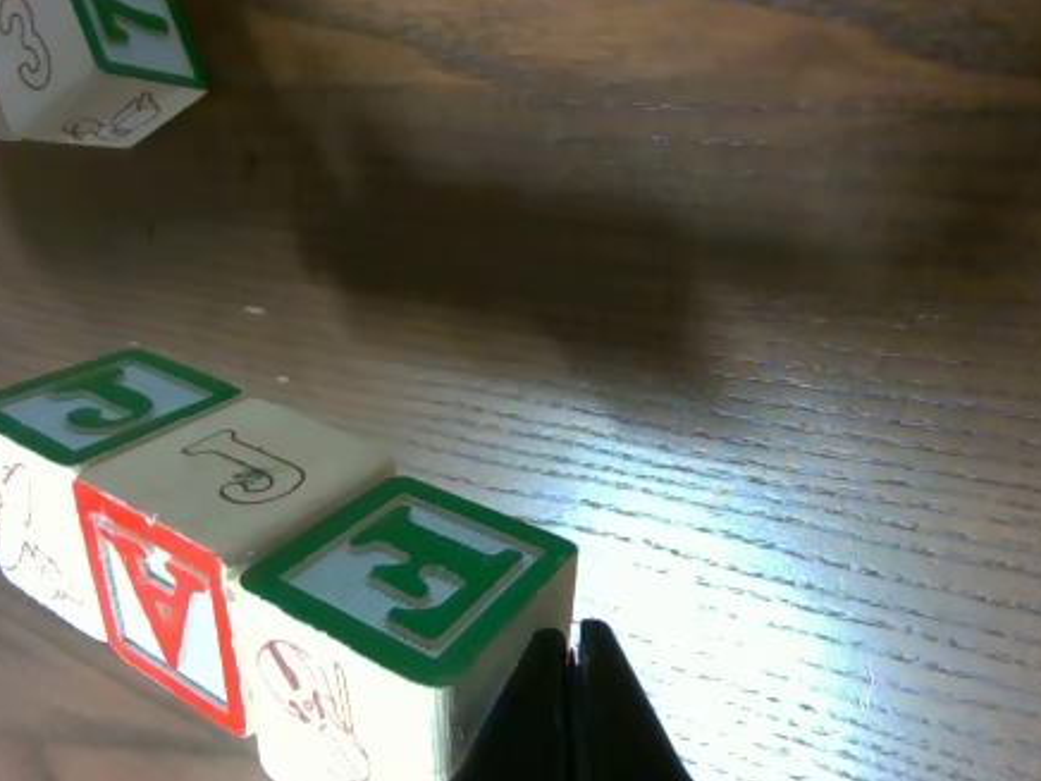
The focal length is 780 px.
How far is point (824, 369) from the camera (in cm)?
13.8
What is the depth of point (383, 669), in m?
0.078
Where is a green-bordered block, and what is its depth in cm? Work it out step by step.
Pixel: (56, 423)
Endpoints: (4, 571), (123, 351)
Apparent span = √((123 − 4)² + (571 − 351)²) = 250 px
Real span ≈ 3.8 cm
Distance from the camera = focal length × real span ÷ apparent span = 780 × 3.8 ÷ 250 = 11.9 cm
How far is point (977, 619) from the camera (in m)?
0.136
